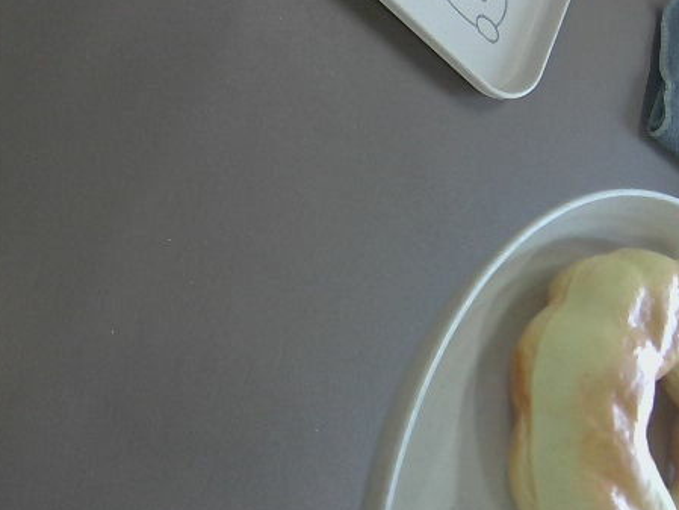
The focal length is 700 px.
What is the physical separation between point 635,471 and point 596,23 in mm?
356

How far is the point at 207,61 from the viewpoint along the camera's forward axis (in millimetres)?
300

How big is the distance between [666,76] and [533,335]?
362 mm

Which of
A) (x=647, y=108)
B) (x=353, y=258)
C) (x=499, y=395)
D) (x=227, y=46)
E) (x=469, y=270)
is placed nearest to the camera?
(x=499, y=395)

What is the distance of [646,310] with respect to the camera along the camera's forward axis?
188mm

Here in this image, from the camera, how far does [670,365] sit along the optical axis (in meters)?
0.195

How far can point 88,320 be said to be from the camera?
0.876ft

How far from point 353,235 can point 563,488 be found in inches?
7.31

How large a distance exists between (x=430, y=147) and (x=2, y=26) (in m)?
0.210

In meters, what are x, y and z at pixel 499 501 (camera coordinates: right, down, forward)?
(0.041, 0.064, 0.187)

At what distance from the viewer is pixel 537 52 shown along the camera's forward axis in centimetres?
40.9

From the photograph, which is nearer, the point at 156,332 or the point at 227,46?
the point at 156,332

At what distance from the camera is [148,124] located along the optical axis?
284mm

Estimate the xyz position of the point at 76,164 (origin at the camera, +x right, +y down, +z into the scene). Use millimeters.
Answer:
(-102, -35, 267)

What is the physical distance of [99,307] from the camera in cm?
26.9

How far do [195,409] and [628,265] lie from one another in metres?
0.178

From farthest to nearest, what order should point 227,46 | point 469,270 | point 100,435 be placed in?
point 469,270
point 227,46
point 100,435

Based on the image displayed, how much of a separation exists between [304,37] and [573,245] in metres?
0.175

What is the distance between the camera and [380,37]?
1.161 feet

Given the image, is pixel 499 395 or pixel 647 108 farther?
pixel 647 108

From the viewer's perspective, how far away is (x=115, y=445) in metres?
0.271

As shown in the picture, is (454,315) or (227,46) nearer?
(454,315)

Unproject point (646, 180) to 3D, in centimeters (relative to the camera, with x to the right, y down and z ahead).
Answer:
(20.1, -4.9, 47.0)
